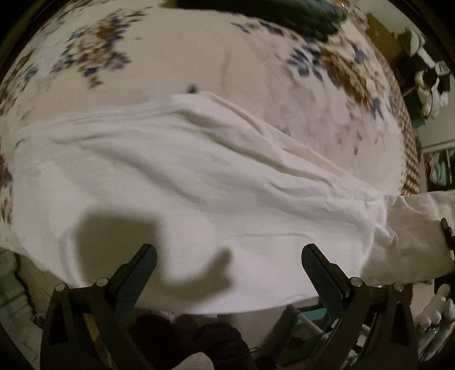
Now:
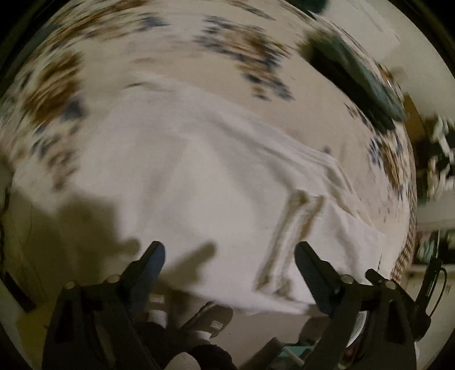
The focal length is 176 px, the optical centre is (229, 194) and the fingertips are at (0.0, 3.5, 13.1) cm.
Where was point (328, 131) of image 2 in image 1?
[191, 66]
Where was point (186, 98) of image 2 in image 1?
[35, 136]
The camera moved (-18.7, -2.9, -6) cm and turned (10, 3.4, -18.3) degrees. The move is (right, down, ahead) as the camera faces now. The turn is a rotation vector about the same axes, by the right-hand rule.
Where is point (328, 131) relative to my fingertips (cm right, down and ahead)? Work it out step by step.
In image 1: (191, 66)
Lens distortion: too large to triangulate
Estimated depth ≈ 25.8 cm
Right of the camera ≈ 17.4 cm
Down from the camera ≈ -11.1 cm
Offset = (right, down, depth) - fingertips = (17.4, -11.1, 25.8) - (0.0, 3.5, 13.1) = (17.4, -14.6, 12.7) cm
Would closing now pinch that exact spot? no
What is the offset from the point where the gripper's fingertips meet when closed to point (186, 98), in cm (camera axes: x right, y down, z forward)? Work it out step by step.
In image 1: (35, 136)
Lens distortion: too large to triangulate
Estimated depth ≈ 19.7 cm
Right of the camera ≈ -5.4 cm
Down from the camera ≈ -12.4 cm
Offset = (right, down, depth) - fingertips = (-5.4, -12.4, 19.7) - (0.0, 3.5, 13.1) = (-5.4, -15.9, 6.6) cm
Would closing now pinch that exact spot? no
